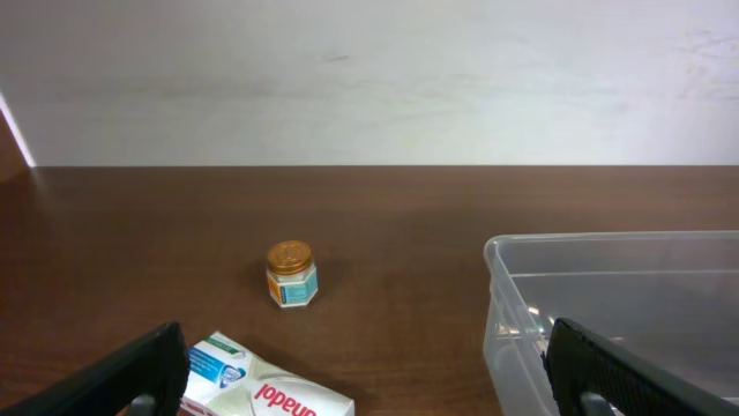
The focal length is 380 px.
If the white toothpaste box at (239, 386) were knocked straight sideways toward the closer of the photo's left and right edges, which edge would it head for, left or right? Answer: left
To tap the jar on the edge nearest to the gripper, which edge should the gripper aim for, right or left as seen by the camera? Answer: right
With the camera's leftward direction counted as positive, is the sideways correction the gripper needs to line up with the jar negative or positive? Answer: positive
